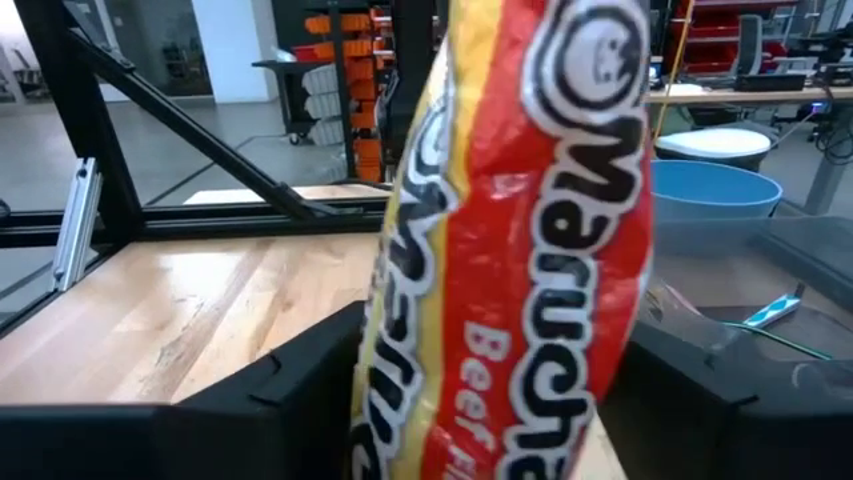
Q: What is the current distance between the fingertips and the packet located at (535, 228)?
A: Around 51 mm, I'd say.
